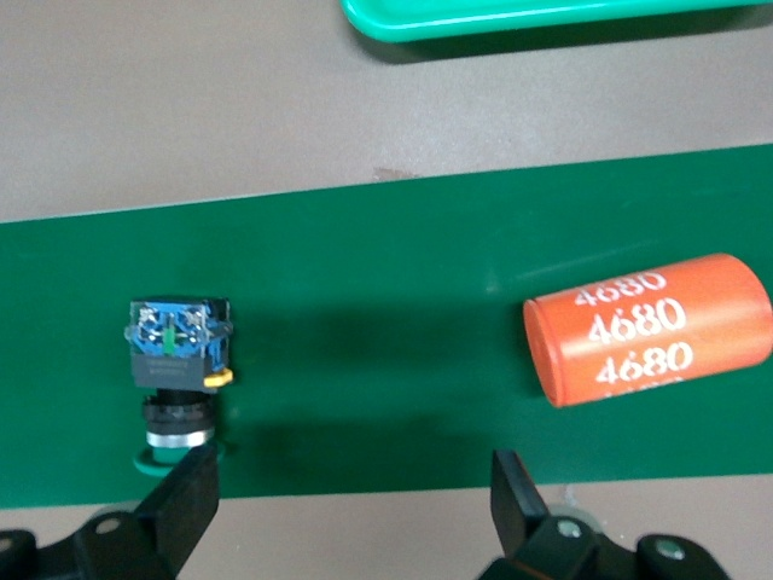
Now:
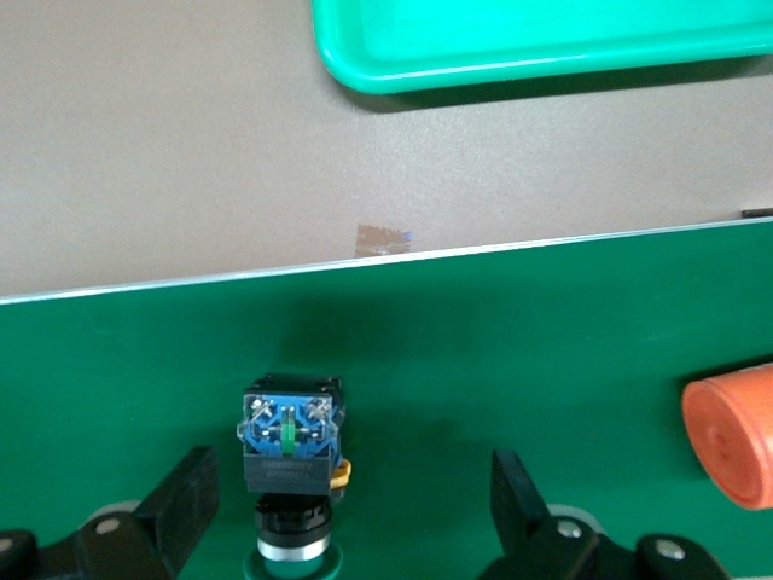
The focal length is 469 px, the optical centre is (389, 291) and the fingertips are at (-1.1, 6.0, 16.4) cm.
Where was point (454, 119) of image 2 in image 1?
[463, 69]
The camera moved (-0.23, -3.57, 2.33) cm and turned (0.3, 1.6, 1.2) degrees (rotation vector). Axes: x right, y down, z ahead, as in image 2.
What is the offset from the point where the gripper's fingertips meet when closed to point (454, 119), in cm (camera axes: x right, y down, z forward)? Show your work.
Same point in image 1: (463, 69)
Lens distortion: small
Corrected for the turn = (463, 69) rotated by (-0.3, -1.6, -1.2) degrees = (445, 71)
Parallax in y = 71 − 119 = -48 px
Pixels from centre = 71 − 291 = -220 px
Depth = (focal length × move down − pixels from centre × move ahead) ÷ parallax = (469 × (-3.57) − (-220) × 2.33) ÷ (-48) = (-1674.33 − (-512.6)) ÷ (-48) = -1161.73 ÷ (-48) = 24.2 cm
Right of the camera = (x − centre x) × depth ÷ focal length = (454 − 389) × 24.2 ÷ 469 = 3.4 cm
Down from the camera = (y − centre y) × depth ÷ focal length = (119 − 291) × 24.2 ÷ 469 = -8.9 cm
Offset = (right, down, depth) − fingertips = (3.4, -8.9, 24.2) − (-1.1, 6.0, 16.4) = (4.5, -14.9, 7.8) cm
Between the fingers? no
